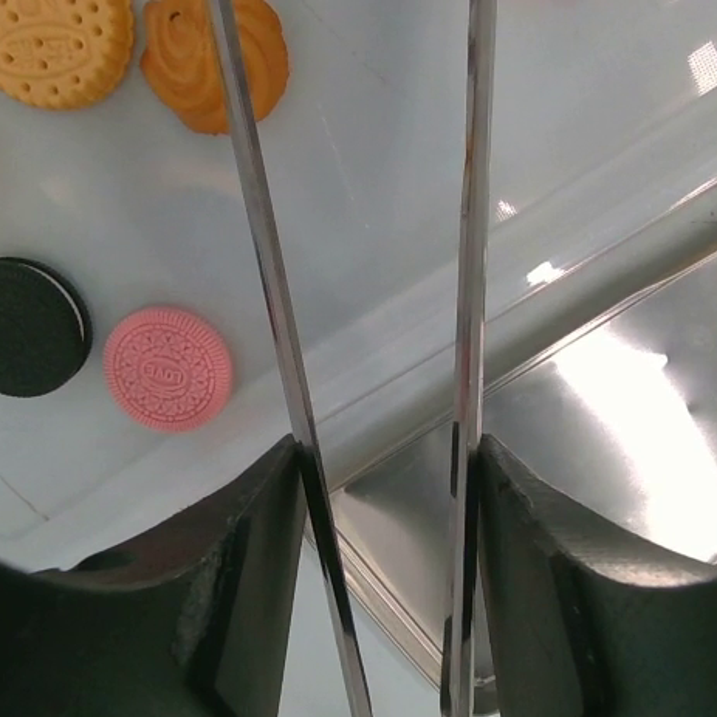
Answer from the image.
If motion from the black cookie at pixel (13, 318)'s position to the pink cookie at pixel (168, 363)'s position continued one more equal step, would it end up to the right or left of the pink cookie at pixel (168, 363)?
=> Right.
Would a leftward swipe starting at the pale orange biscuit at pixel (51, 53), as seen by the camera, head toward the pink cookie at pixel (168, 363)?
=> No.
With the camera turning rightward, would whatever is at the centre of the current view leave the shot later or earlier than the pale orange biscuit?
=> Later.
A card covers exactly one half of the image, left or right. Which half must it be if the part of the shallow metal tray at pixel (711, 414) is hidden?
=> Right.
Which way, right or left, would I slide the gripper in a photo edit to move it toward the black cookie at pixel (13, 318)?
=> Left.
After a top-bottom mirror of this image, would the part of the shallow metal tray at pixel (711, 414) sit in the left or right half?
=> Right.
